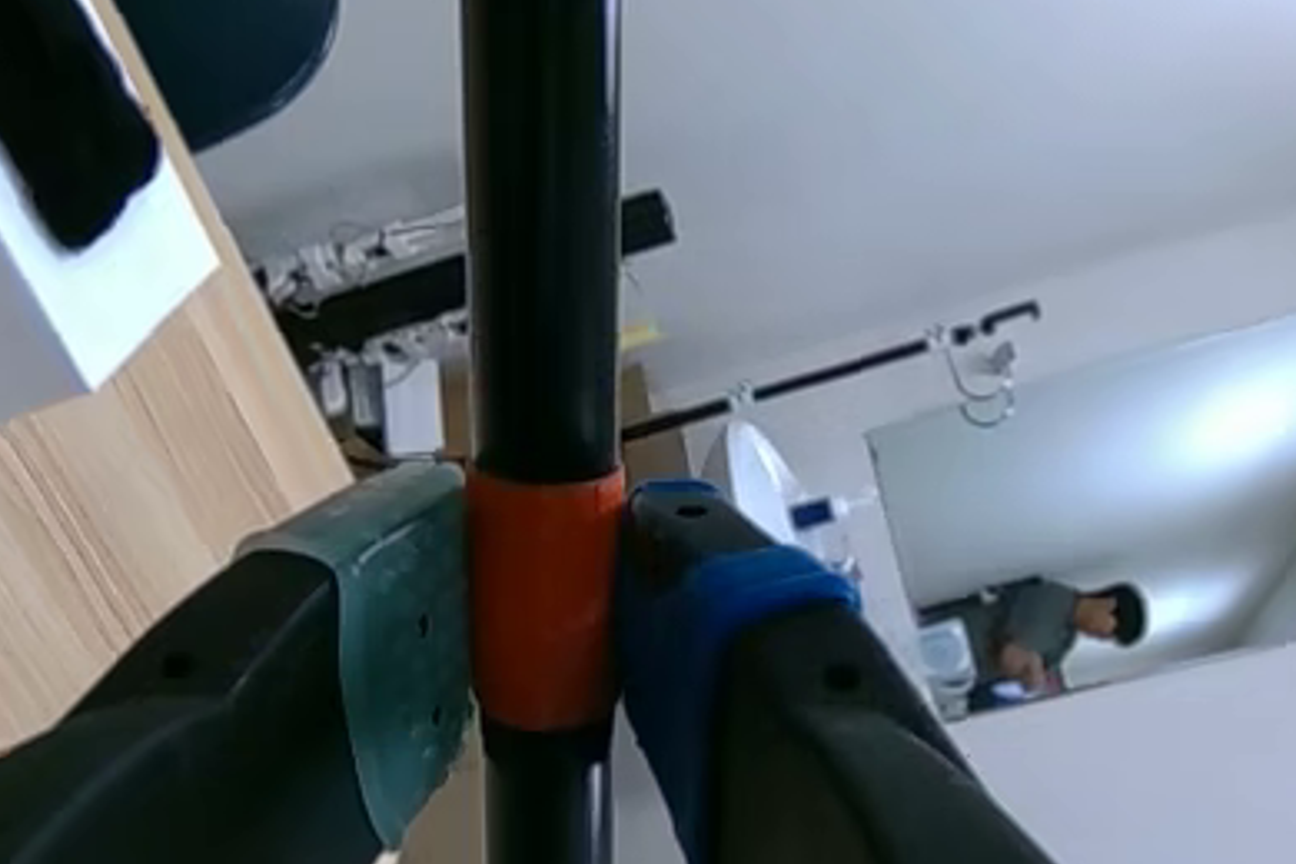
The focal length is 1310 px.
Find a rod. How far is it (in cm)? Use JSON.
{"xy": [540, 91], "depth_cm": 9.2}
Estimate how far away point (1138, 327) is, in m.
2.60
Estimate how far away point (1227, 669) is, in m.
2.52
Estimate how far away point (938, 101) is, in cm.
203.8
